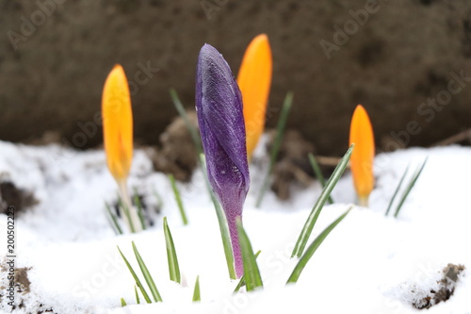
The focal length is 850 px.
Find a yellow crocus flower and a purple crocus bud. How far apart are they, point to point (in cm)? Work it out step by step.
Yellow crocus flower: pixel (119, 136), depth ≈ 27.3 cm
Purple crocus bud: pixel (222, 138), depth ≈ 22.0 cm
Gap across the image ≈ 3.4 cm
Depth gap = 27.3 - 22.0 = 5.3 cm
Straight-line distance = sqrt(gap across the image^2 + depth gap^2) = sqrt(3.4^2 + 5.3^2) = 6.3 cm
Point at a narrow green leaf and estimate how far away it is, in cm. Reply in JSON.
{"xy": [220, 223], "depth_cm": 24.8}
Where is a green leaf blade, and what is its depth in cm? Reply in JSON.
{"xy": [276, 144], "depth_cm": 32.8}
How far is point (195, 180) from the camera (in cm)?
34.3
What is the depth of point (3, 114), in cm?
33.9
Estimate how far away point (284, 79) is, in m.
0.354
